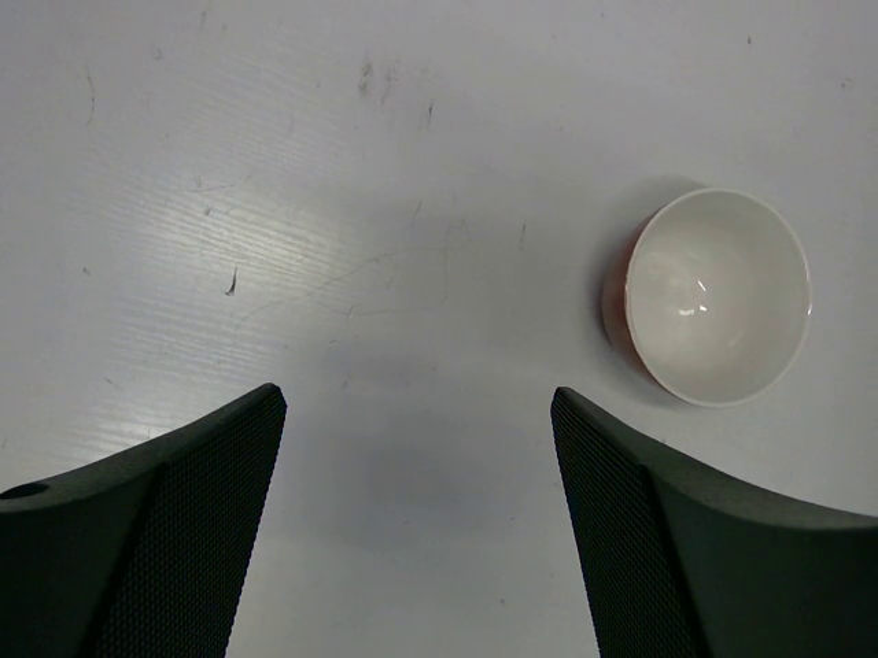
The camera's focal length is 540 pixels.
<question>Would you say the bowl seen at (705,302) is left or right of the gripper?</question>
<answer>right</answer>
<question>How far should I advance the hand so its fingertips are level with the bowl? Give it in metres. Just the number.</question>
<answer>0.153</answer>
